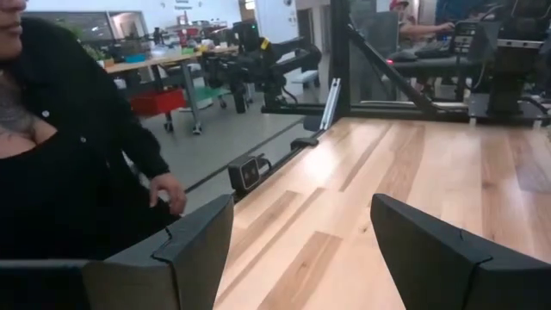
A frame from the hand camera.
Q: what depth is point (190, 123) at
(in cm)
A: Approximately 380.2 cm.
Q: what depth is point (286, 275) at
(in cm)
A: Approximately 30.0 cm.
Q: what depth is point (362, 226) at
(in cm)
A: Approximately 35.9 cm.
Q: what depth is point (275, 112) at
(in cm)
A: Approximately 91.2 cm.
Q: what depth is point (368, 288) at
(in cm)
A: Approximately 27.3 cm.
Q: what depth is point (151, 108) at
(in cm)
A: Approximately 315.8 cm.
